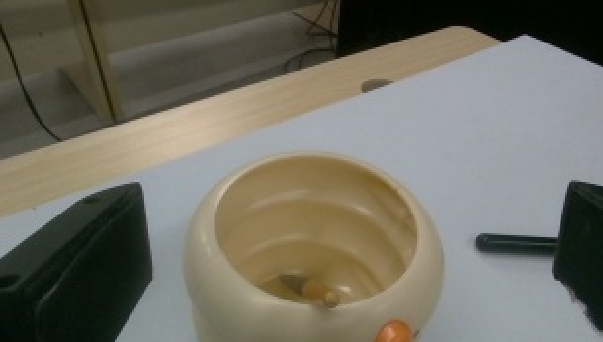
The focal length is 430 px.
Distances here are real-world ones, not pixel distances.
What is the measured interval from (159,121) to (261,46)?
1.48m

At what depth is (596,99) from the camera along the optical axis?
0.45 metres

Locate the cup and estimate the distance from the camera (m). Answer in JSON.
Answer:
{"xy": [315, 230], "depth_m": 0.223}

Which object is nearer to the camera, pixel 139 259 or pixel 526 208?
pixel 139 259

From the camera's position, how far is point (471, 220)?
0.31 meters

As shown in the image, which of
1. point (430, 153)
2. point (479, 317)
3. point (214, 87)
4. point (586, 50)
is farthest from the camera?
point (214, 87)

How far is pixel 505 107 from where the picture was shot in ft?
1.40

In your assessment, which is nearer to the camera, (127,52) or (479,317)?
(479,317)

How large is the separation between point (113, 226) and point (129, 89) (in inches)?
62.21

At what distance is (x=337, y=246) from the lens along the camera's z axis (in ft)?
0.74

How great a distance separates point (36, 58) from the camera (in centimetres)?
120.8

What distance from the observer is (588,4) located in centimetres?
93.9

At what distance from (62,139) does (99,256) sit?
4.880 feet

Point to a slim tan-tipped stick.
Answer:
(315, 289)

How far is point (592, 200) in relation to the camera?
3.07 inches

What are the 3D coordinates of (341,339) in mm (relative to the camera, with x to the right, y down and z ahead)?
(13, 53, 136)

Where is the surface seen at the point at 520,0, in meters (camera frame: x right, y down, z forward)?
(0.559, -0.434, 1.074)

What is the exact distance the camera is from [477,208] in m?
0.32

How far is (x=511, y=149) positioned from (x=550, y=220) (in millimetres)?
84
